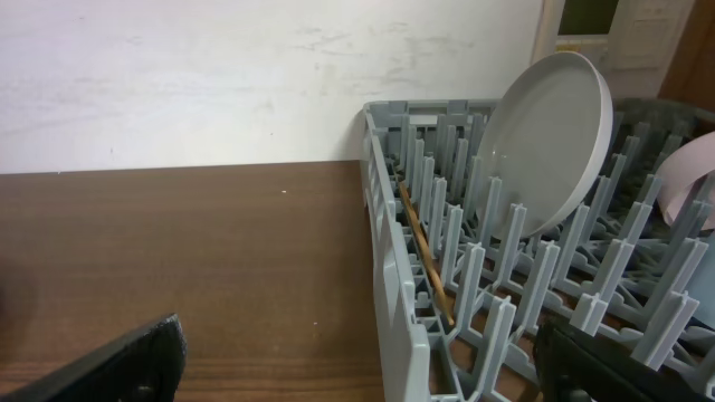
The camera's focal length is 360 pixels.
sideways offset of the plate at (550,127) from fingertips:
right: 7.5 inches
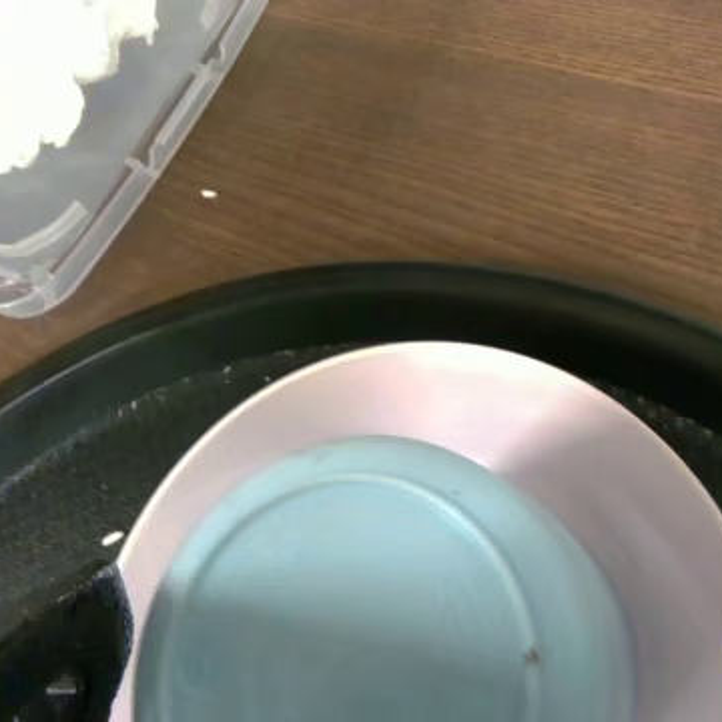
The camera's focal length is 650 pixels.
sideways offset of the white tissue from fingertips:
left: 5.9 inches
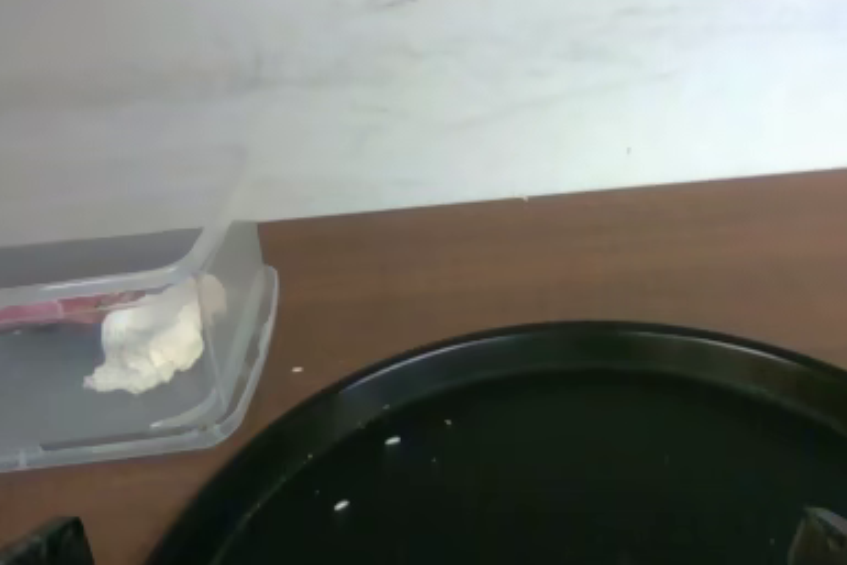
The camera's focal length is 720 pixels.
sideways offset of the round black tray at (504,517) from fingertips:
right: 1.0 inches
